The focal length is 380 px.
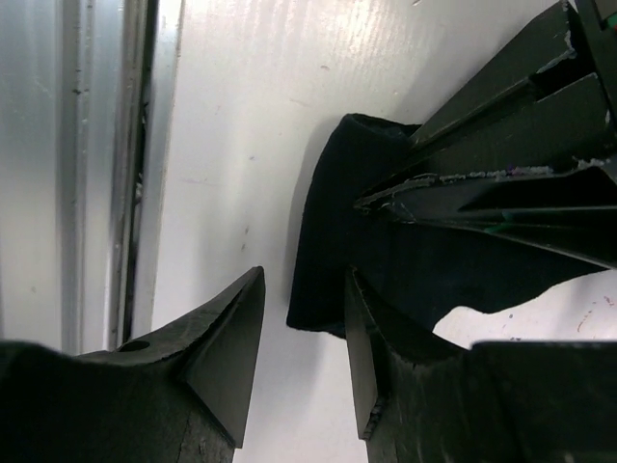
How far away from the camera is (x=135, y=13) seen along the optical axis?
120 mm

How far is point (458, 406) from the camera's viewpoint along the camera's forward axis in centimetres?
3.7

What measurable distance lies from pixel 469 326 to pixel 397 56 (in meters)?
0.132

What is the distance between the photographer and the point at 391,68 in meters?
0.138

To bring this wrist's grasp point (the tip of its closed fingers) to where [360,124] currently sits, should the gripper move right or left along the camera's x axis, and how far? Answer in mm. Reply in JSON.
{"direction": "right", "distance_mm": 20}

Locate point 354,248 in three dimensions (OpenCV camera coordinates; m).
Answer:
(0.015, 0.008, 0.154)

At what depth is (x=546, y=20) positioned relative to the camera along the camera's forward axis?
0.098 metres

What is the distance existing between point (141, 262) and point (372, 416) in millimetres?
118

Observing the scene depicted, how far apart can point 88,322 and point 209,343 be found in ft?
0.362

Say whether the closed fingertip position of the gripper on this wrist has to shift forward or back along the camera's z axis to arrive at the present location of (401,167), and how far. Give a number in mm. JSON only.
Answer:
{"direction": "back", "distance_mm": 24}

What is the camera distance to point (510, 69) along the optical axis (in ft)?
0.331

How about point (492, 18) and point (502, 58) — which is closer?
point (502, 58)

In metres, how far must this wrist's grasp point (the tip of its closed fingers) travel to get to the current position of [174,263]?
0.053

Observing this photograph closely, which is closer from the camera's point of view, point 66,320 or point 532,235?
point 532,235

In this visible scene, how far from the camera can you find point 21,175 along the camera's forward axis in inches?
5.21

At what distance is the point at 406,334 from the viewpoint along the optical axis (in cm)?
8.4

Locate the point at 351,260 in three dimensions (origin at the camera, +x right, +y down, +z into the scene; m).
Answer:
(0.014, 0.013, 0.156)

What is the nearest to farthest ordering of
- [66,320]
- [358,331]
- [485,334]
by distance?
[358,331] → [66,320] → [485,334]

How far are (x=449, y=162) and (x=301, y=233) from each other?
66 mm

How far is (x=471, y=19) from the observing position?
0.135 metres

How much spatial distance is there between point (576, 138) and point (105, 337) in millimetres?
180

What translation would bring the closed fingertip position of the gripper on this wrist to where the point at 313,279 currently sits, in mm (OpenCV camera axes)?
(4, 2, 7)

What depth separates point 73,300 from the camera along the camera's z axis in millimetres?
153

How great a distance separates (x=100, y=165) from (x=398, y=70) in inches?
4.47

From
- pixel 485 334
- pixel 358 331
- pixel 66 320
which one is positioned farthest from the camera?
pixel 485 334

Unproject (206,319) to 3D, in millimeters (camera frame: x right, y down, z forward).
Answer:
(-27, 22, 92)
